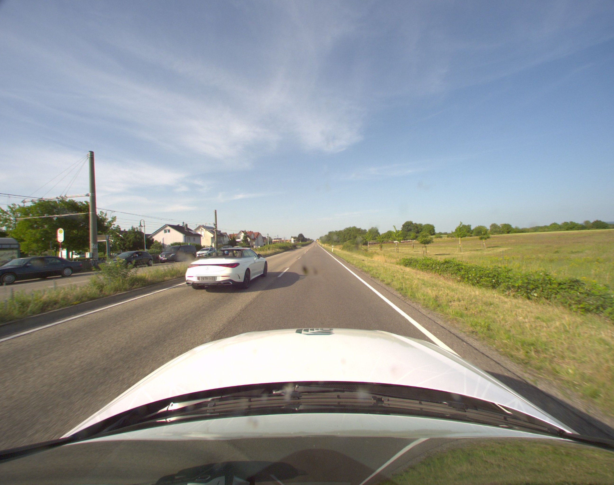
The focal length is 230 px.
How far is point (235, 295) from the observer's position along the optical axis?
666cm

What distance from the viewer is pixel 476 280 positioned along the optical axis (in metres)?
9.73

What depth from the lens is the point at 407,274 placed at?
10550mm

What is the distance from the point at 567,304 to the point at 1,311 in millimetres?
12910

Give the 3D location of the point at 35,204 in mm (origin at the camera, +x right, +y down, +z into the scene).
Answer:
(-34305, -4440, 28592)

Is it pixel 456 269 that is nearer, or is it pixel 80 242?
pixel 456 269

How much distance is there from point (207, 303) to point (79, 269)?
16162mm

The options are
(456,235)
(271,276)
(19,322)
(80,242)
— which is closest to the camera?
(19,322)

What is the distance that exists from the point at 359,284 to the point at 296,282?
2.50m

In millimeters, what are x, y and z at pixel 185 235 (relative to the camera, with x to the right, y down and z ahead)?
(-39362, -1739, 71785)

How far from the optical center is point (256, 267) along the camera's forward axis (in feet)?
29.6

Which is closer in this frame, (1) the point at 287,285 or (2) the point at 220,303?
(2) the point at 220,303

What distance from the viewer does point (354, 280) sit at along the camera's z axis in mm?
9488

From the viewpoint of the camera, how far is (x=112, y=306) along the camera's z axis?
593cm

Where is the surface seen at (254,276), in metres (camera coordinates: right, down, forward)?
(-2.22, 1.35, 8.89)

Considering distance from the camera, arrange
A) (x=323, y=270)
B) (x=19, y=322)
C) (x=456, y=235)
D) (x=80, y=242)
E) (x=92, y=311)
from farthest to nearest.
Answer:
(x=456, y=235) > (x=80, y=242) > (x=323, y=270) > (x=92, y=311) > (x=19, y=322)

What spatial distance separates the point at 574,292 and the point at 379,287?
221 inches

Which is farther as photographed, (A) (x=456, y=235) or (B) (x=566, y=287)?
(A) (x=456, y=235)

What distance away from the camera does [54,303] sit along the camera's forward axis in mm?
5406

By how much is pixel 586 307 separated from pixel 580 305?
6.3 inches

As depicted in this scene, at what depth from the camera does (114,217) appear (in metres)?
60.1

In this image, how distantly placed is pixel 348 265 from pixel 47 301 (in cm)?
1338

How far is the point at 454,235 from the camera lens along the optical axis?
1610 inches
